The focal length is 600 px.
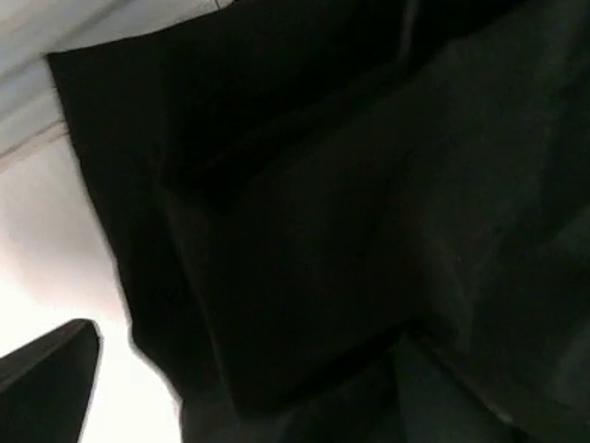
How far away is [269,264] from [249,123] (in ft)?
0.119

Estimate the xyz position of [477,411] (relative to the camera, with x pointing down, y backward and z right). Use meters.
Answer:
(0.029, -0.089, 0.028)

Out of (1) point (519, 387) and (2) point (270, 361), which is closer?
(1) point (519, 387)

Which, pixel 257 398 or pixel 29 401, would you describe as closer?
pixel 29 401

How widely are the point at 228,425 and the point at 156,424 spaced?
38 mm

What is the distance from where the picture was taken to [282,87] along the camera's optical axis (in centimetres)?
15.2

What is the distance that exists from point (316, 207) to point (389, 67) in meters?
0.038

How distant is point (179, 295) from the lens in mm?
164

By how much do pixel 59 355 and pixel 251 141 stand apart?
0.069 meters

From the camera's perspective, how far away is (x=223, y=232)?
14.5cm

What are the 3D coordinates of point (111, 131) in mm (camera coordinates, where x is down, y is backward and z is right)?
(-23, -150, -46)

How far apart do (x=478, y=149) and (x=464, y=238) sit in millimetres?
23

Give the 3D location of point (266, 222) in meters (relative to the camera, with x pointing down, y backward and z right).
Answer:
(0.000, -0.144, -0.007)

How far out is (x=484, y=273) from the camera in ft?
0.533

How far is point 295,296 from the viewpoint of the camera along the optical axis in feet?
0.479

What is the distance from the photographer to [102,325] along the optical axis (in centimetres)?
18.7

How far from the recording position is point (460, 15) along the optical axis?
0.146 m

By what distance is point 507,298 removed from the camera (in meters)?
0.165

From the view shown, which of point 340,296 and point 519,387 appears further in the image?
point 340,296

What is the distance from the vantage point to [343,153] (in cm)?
14.4
